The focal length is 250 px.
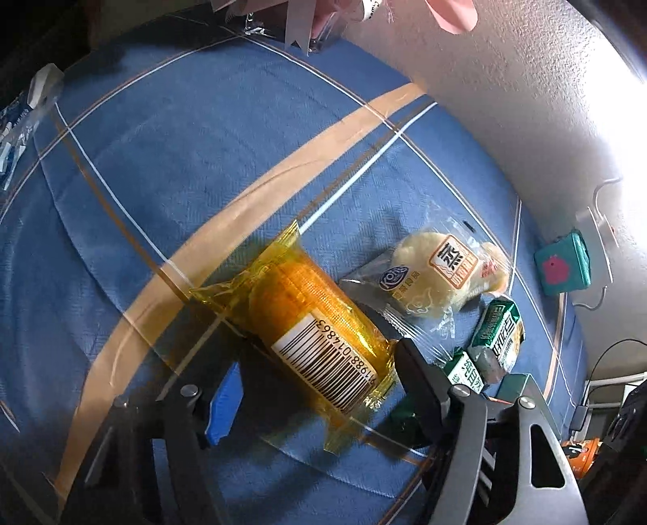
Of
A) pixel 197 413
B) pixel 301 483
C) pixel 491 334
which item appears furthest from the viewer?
pixel 491 334

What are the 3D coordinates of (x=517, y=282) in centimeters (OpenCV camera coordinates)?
(23.4, 0.7, 23.0)

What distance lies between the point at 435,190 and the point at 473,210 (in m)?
0.06

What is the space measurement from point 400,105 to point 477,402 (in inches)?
11.53

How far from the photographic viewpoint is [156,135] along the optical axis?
0.428ft

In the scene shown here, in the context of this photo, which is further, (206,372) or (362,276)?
(362,276)

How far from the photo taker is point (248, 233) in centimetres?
14.1

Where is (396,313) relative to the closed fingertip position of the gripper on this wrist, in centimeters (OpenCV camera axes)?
(4.3, -1.4, 0.7)

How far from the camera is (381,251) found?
0.17 meters

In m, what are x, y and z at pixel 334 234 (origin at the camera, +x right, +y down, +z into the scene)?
(0.008, -0.027, 0.159)

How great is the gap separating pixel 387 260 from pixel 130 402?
0.18 m

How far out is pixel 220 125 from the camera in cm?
14.9

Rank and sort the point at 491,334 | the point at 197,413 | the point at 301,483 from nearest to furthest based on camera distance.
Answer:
the point at 197,413, the point at 301,483, the point at 491,334

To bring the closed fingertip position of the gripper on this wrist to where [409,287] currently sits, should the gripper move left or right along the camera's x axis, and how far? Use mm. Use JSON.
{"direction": "right", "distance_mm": 49}

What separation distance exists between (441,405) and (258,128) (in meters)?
0.20

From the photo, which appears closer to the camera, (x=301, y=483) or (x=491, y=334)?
(x=301, y=483)

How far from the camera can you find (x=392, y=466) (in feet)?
0.45

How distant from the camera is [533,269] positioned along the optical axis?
0.26 m

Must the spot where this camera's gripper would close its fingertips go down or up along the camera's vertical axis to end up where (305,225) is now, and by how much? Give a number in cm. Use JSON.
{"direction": "up", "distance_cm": 6.7}

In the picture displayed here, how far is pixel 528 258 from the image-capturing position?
256mm

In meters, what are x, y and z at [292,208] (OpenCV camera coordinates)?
(-0.019, -0.043, 0.153)

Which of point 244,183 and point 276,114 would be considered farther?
point 276,114

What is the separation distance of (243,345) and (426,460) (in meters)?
0.17

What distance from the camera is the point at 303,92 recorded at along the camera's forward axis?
0.18 m

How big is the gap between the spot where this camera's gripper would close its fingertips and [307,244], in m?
0.06

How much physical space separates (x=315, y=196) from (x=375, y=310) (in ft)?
0.28

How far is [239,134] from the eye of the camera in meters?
0.15
